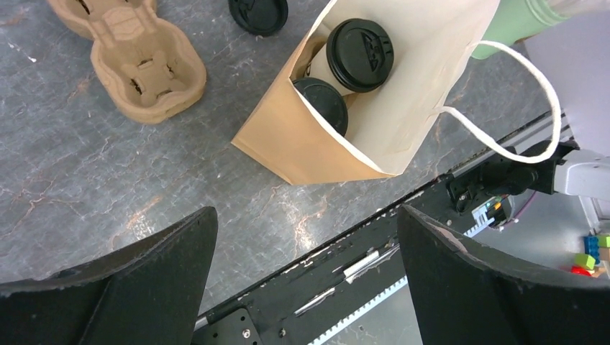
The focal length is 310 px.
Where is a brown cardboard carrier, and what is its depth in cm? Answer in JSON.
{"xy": [149, 67], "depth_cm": 38.4}
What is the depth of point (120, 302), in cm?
7.3
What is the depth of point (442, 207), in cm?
57.3
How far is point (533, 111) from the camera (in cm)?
69.0
